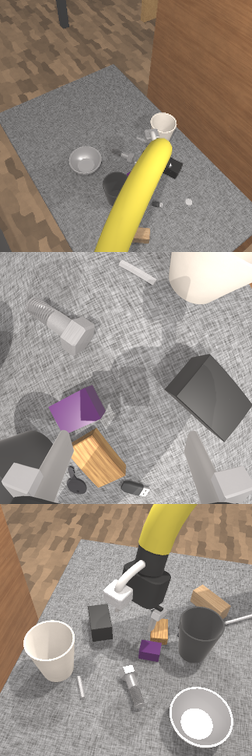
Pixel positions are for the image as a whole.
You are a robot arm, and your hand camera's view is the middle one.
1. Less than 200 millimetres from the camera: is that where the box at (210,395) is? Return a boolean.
true
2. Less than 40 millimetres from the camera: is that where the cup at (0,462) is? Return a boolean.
false
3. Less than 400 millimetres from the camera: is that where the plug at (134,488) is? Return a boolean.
true
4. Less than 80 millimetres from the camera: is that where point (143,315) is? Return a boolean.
false
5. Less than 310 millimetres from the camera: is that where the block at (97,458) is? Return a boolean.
true
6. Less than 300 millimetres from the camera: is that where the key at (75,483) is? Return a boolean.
true
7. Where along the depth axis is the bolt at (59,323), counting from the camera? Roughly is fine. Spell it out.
one hundred thirty-five millimetres
